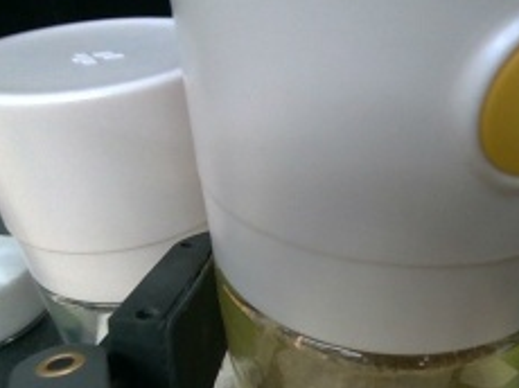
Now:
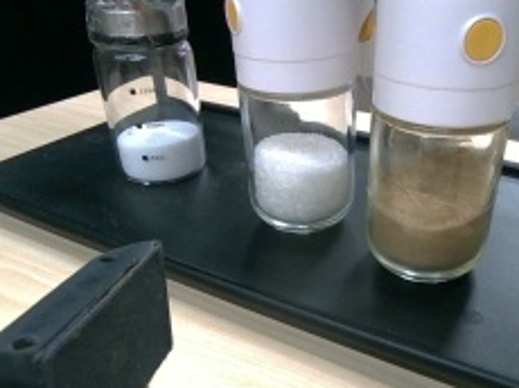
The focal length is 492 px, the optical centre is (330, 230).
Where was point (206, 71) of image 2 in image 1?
hidden
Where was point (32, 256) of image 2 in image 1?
out of view
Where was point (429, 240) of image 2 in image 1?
out of view
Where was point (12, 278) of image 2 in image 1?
out of view
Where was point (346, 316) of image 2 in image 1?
out of view
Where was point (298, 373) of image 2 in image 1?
out of view
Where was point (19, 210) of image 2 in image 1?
out of view
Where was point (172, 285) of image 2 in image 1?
out of view
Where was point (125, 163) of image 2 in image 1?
out of view
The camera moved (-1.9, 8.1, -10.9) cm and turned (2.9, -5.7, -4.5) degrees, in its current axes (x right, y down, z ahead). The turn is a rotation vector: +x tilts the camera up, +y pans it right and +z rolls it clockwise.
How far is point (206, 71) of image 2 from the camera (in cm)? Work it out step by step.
Match in image 1: hidden, so can't triangulate
Depth ≈ 138.6 cm
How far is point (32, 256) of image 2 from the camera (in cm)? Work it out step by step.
Match in image 1: out of view, so can't triangulate
Depth ≈ 27.0 cm
